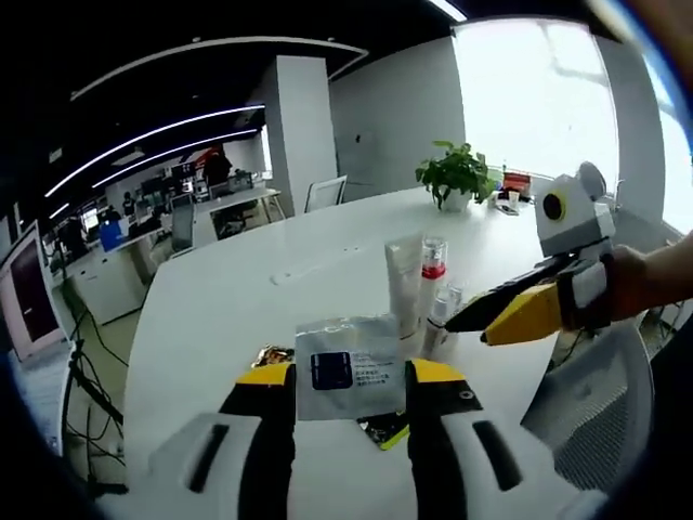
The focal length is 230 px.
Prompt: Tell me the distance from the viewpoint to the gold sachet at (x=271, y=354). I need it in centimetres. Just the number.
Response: 35.6

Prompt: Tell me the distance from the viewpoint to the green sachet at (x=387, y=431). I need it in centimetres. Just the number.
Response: 22.0

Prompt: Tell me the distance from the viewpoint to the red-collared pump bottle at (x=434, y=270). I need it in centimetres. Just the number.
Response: 31.0

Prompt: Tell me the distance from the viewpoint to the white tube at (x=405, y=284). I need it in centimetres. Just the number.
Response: 28.5

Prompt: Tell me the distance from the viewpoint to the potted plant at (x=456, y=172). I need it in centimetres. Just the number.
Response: 87.9

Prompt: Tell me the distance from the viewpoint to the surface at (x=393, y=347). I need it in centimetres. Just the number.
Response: 12.3

